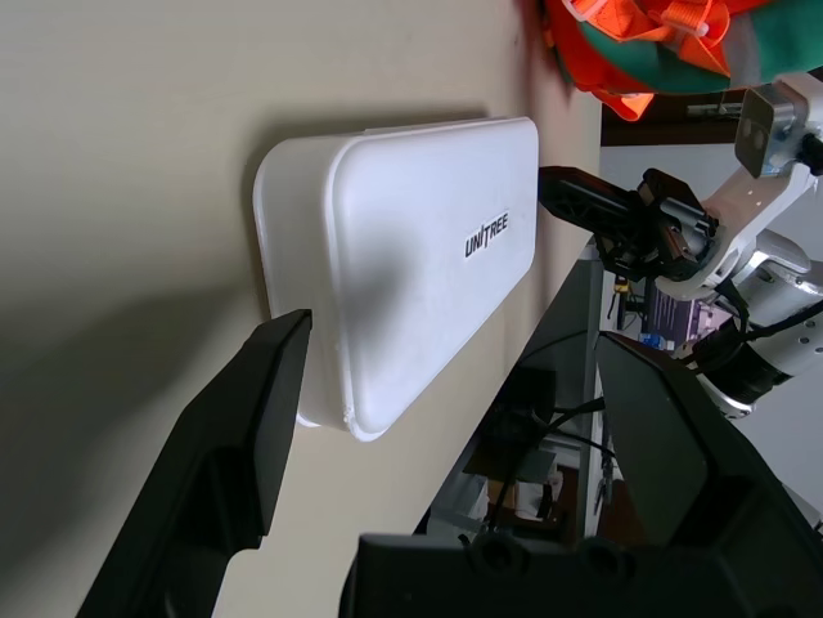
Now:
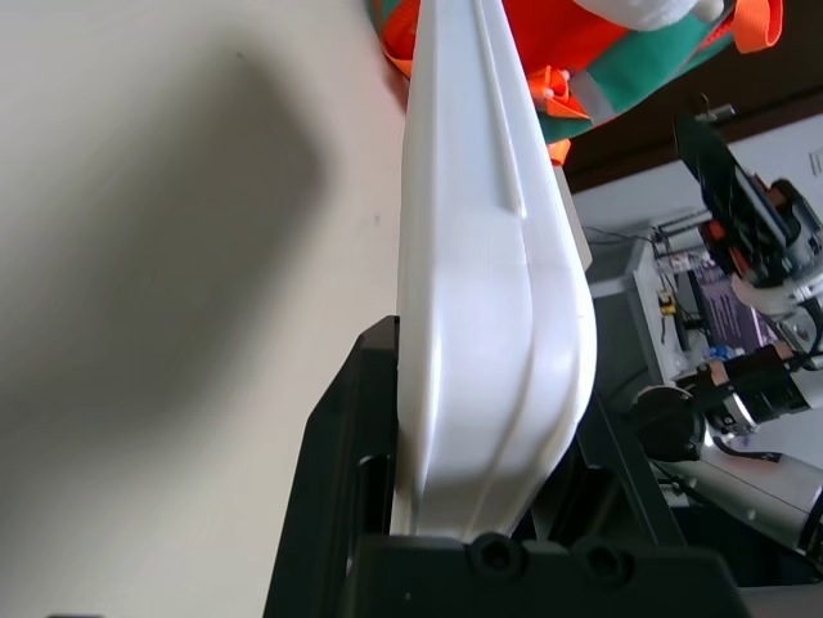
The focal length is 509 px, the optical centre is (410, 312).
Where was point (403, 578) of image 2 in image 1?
on the gripper
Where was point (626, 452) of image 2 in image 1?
on the gripper
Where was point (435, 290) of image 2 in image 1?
moved
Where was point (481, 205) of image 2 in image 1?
moved
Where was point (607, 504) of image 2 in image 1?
on the gripper
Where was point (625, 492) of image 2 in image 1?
on the gripper
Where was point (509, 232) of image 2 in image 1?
moved
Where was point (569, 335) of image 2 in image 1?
moved
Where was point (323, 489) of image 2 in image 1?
on the gripper
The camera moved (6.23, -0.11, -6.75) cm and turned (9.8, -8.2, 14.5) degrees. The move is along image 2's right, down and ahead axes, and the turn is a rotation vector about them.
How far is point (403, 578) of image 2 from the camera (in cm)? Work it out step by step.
Match in image 1: it moves with the camera, so can't triangulate
Estimated depth ≈ 5.8 cm
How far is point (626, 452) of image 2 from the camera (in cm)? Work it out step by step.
Match in image 1: it moves with the camera, so can't triangulate
Estimated depth ≈ 8.8 cm
